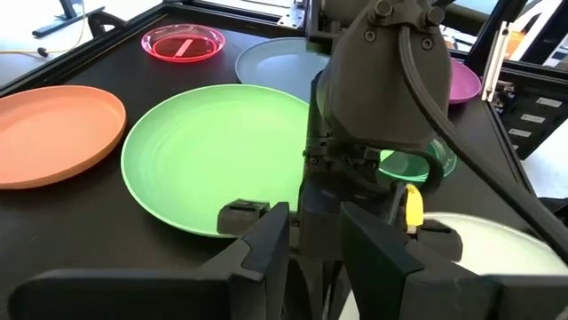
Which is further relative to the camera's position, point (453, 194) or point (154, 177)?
point (453, 194)

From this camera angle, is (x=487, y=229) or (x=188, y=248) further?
(x=487, y=229)

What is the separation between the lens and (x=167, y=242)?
296 mm

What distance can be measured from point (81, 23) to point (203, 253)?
316.5 cm

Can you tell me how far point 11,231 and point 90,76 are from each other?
11.70 inches

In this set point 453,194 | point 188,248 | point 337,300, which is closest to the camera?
point 337,300

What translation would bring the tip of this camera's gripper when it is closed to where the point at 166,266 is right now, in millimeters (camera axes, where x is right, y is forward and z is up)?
(-128, 171, -82)

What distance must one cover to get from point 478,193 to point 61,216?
0.514m

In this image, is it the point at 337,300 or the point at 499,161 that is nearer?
the point at 337,300

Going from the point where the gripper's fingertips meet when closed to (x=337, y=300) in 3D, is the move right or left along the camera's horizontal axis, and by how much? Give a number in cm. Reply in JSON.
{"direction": "right", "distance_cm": 3.3}

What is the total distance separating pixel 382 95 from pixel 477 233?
0.967 feet

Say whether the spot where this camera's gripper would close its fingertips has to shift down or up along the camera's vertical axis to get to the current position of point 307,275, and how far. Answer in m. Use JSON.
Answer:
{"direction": "down", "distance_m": 0.074}

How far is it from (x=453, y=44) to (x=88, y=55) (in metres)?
0.846

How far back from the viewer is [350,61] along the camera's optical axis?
0.141 meters

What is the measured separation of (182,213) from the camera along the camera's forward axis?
0.296 meters

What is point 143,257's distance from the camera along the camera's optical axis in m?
0.284

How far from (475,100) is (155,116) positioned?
574mm

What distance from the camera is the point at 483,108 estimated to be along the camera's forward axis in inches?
21.30

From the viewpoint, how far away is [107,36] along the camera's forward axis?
564 mm

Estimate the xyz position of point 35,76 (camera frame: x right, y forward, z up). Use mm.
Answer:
(-394, 445, 136)

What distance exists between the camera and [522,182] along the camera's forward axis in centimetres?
40.8

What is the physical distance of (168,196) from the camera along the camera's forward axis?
30.7 centimetres

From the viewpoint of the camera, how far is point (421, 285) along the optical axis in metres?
0.053

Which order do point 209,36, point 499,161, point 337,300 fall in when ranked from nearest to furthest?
point 337,300, point 499,161, point 209,36

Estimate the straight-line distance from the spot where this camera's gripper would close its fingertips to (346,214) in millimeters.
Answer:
18

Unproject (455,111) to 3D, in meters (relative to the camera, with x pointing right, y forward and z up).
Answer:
(0.312, 0.526, 0.095)

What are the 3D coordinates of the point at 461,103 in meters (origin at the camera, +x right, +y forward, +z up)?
(0.336, 0.546, 0.113)
